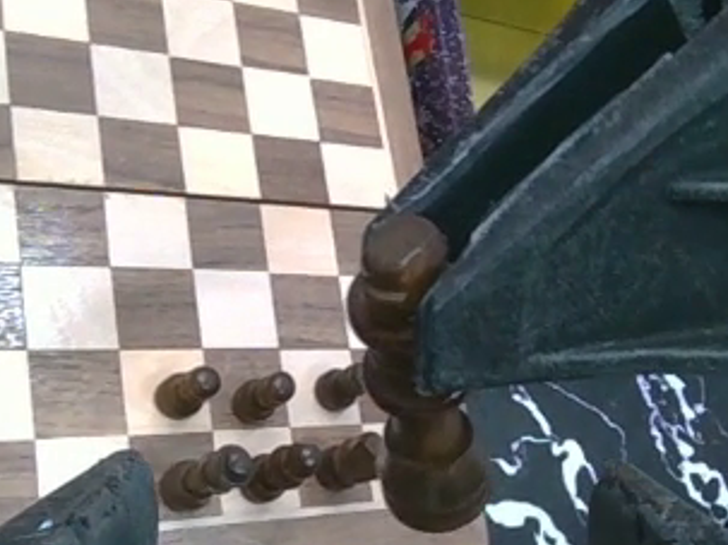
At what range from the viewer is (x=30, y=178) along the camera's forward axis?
0.36 meters

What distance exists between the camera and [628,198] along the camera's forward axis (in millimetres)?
123

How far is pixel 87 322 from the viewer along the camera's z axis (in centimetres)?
35.2

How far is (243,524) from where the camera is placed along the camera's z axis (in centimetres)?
35.6

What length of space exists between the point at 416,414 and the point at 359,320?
1.4 centimetres

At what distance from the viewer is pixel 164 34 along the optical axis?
1.342 ft

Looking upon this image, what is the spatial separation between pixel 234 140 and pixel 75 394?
0.12 m

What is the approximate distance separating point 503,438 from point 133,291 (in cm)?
18.3

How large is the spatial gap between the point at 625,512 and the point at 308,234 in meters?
0.30

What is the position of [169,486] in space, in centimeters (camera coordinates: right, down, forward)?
(-6.4, 7.1, 34.2)

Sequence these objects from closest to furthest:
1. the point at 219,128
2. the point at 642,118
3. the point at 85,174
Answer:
the point at 642,118
the point at 85,174
the point at 219,128

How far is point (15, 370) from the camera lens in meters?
0.33

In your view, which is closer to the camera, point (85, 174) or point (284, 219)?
point (85, 174)

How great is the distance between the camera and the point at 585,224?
12.2 cm

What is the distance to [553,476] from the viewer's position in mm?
465

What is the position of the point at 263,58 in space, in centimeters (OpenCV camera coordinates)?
(-4.1, -8.6, 43.0)

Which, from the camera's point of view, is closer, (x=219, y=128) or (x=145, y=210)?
(x=145, y=210)

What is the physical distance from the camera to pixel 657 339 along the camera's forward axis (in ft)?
0.43

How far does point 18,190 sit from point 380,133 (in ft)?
0.52

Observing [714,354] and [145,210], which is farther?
[145,210]

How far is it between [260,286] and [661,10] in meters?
0.27

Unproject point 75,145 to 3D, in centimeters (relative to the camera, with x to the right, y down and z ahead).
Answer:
(-10.1, -4.4, 37.3)

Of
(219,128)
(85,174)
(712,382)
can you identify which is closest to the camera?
(85,174)
